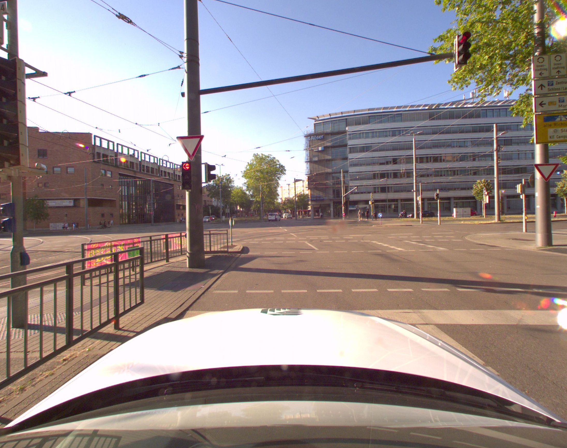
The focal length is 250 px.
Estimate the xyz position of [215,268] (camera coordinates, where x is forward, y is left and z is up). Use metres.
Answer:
(7.40, 2.01, -1.27)

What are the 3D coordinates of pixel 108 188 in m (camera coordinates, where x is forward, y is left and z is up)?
(57.26, 40.98, 8.26)

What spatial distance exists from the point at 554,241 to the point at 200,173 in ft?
51.0

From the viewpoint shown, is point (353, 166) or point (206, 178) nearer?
point (206, 178)

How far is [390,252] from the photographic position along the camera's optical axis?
32.5 feet

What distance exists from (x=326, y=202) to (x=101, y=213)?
52.2m

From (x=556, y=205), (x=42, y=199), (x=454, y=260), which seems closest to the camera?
(x=454, y=260)

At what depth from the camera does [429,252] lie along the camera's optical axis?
31.6 ft

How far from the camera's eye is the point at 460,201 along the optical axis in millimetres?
59222

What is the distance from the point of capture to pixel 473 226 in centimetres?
2229

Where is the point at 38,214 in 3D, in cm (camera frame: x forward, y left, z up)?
(4493, 4509, 175)

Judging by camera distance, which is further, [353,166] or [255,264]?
[353,166]

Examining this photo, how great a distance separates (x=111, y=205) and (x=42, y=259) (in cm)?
5756

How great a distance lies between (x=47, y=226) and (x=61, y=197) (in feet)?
21.4

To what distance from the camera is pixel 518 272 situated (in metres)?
6.50

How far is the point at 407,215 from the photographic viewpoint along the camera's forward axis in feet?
162

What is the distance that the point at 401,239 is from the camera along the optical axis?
14.1 metres

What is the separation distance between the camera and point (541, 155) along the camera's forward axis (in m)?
57.6

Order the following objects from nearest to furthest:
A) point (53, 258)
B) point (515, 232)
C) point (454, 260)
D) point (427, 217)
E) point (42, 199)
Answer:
point (454, 260) < point (53, 258) < point (515, 232) < point (427, 217) < point (42, 199)

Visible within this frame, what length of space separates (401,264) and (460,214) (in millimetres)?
41852

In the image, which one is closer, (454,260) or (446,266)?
(446,266)

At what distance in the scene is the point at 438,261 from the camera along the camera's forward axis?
8.01 meters

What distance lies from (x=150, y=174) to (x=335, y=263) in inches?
3039
